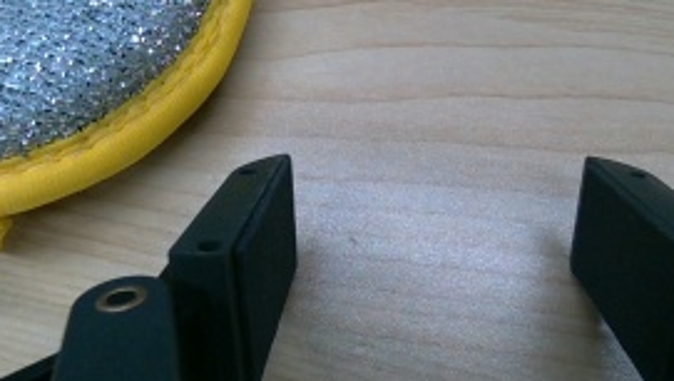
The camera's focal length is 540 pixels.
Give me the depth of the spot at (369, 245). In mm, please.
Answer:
approx. 115mm
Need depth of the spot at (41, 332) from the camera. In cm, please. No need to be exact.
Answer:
approx. 11cm
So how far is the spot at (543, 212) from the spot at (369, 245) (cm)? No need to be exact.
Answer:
approx. 4cm
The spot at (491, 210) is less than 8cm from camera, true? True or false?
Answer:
false
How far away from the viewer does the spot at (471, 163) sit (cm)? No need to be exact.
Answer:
approx. 12cm
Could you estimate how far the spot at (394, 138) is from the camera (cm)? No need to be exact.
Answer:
approx. 13cm
